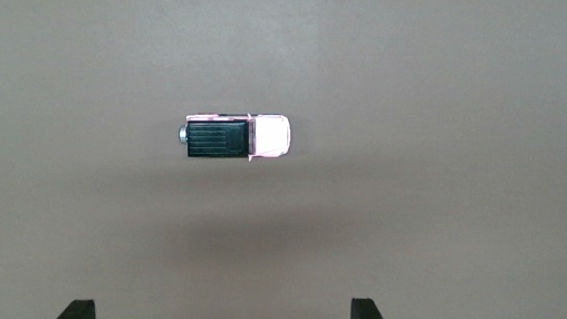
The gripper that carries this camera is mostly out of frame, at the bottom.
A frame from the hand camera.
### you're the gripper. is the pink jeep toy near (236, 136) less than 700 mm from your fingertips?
yep

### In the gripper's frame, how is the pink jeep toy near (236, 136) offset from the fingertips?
left 8 mm, up 41 mm and forward 339 mm

